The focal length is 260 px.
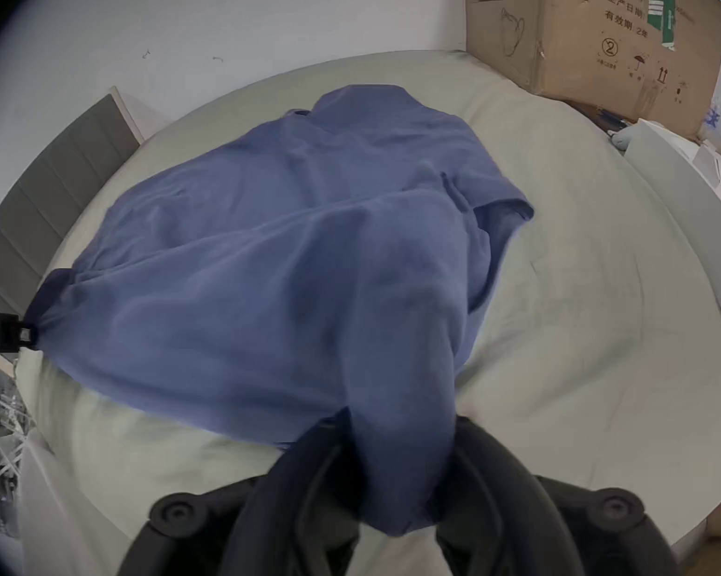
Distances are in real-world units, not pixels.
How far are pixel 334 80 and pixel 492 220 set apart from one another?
54.9 cm

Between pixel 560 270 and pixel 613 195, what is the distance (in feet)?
0.43

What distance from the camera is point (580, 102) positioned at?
0.30 m

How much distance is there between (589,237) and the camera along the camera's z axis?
13.8 centimetres

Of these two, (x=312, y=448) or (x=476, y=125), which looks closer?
(x=312, y=448)

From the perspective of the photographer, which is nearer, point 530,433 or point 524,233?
point 530,433

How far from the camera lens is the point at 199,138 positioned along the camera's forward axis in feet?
1.47

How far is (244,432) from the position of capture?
4.51 inches

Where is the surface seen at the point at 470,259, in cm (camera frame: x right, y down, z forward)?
(5.9, -1.6, 13.6)

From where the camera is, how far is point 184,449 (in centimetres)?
11.9

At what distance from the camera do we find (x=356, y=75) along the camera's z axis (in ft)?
1.55

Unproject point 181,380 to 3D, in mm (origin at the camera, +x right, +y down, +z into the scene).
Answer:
(-102, 50, 123)

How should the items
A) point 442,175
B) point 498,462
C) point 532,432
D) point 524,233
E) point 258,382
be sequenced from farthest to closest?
1. point 442,175
2. point 524,233
3. point 258,382
4. point 532,432
5. point 498,462

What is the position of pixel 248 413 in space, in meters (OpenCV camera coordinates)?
(-0.058, 0.062, 0.117)

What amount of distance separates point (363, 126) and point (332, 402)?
25.7cm

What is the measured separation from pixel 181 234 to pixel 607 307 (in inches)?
13.43

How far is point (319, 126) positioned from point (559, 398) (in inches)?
11.96

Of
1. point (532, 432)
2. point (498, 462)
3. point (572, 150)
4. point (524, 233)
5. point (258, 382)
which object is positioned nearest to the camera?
point (498, 462)

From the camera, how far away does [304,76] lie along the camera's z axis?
0.60 meters

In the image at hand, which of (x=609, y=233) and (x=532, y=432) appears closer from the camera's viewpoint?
(x=532, y=432)

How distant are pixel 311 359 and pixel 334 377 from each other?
0.01 meters

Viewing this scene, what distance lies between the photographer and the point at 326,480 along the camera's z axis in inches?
2.49

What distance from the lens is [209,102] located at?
0.83 m
